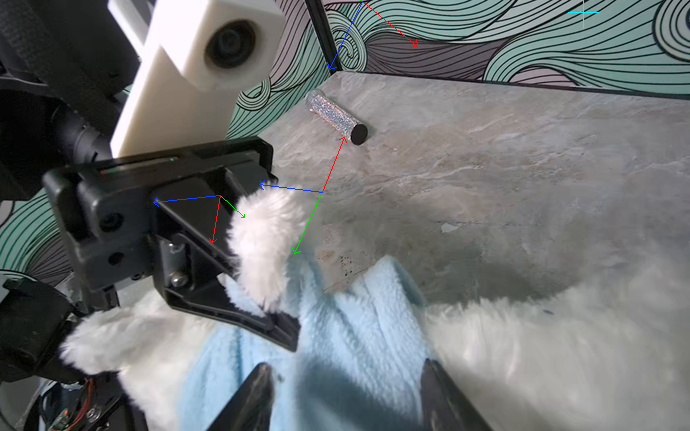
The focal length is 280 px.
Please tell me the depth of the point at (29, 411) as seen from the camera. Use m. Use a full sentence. From the viewpoint of this photo, the point at (29, 411) is 0.393 m away.
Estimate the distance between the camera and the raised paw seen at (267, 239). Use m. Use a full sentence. The estimated depth of the raised paw seen at (267, 239) from the camera is 0.103 m.
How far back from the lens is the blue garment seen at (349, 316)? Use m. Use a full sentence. The estimated depth of the blue garment seen at (349, 316) from the camera is 0.108 m.
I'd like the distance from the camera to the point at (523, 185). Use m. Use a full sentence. The photo places the point at (523, 185) at a depth of 0.358 m.
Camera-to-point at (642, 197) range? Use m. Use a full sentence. The scene depth at the point at (642, 197) is 0.299 m.
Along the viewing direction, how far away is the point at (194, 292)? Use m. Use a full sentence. Seen from the camera, the point at (194, 292) lies at a depth of 0.140 m.
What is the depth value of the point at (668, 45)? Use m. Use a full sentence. The point at (668, 45) sits 0.371 m from the camera.
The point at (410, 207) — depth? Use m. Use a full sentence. Looking through the camera, the point at (410, 207) is about 0.399 m away.
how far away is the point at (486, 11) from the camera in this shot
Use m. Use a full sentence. In camera coordinates, the point at (486, 11) has a depth of 0.494 m.
